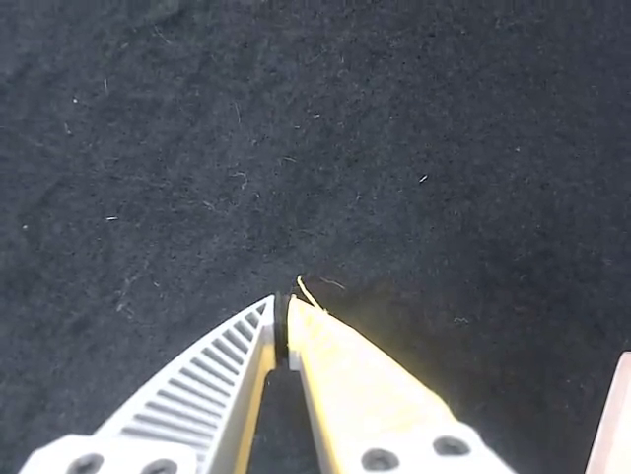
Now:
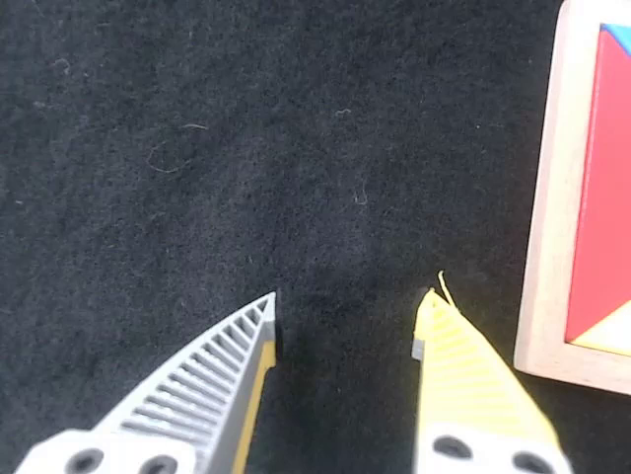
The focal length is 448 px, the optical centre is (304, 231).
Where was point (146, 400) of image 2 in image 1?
on the gripper
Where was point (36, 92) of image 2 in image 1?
[208, 190]
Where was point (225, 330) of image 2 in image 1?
on the gripper
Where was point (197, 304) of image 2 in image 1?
[274, 443]
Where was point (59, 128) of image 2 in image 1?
[216, 231]
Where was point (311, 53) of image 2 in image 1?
[448, 259]
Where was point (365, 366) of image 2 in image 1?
out of view
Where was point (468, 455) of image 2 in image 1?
on the gripper
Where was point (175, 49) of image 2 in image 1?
[339, 206]
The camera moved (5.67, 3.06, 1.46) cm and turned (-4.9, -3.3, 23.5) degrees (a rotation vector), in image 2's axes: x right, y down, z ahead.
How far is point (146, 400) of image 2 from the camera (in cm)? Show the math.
Same point in image 1: it moves with the camera, so can't triangulate
Estimated depth ≈ 8.6 cm
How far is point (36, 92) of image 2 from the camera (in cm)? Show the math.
Same point in image 1: (208, 190)
Lens distortion: small
With the camera's turn undone = (208, 190) rotated by (4.9, 3.3, -23.5) degrees = (217, 189)
Shift in x = 217 - 36 = 181 px
Pixels from centre = 217 - 304 = -87 px
Depth = (focal length · move right - pixels from centre · move ahead) / shift = (448 · 5.67 - (-87) · 1.46) / 181 = (2540.16 - (-127.02)) / 181 = 2667.18 / 181 = 14.7 cm
